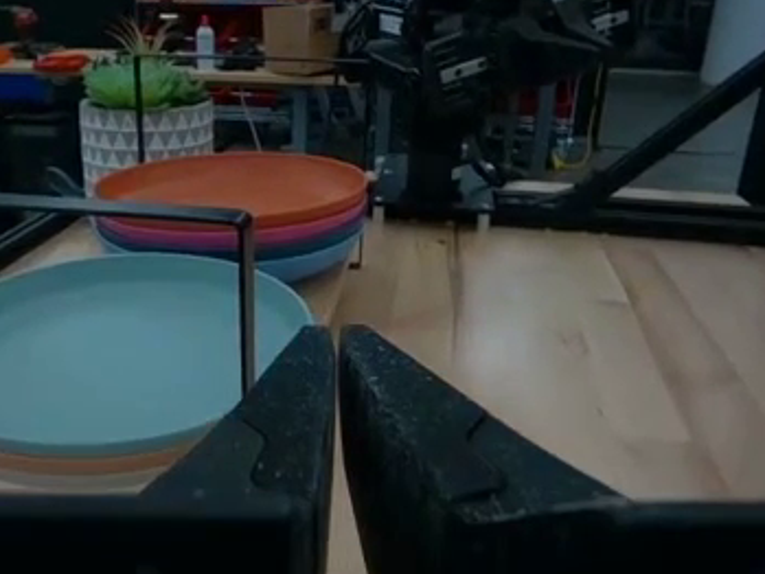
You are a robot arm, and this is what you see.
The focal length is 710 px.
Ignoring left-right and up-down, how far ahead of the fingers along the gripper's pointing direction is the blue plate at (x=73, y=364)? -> 23.2 cm
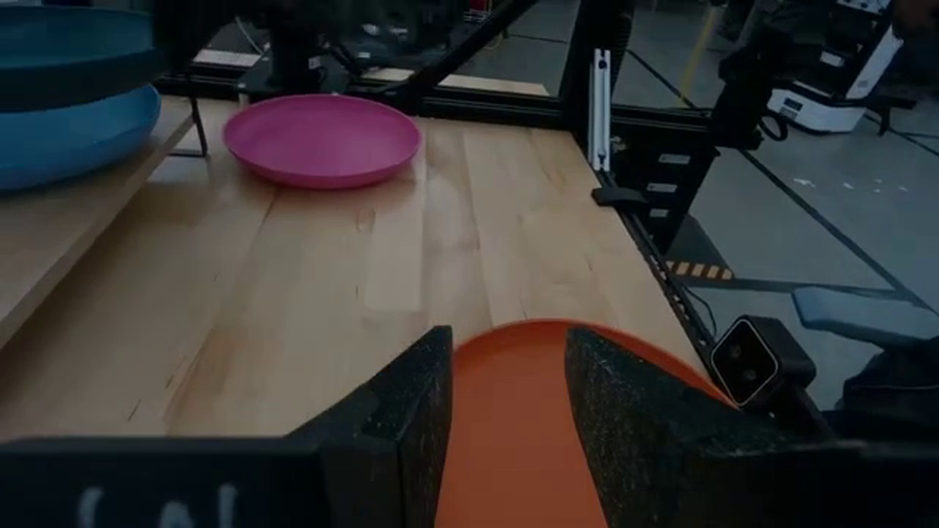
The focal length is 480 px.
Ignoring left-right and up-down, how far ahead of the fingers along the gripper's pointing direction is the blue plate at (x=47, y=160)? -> 21.2 cm
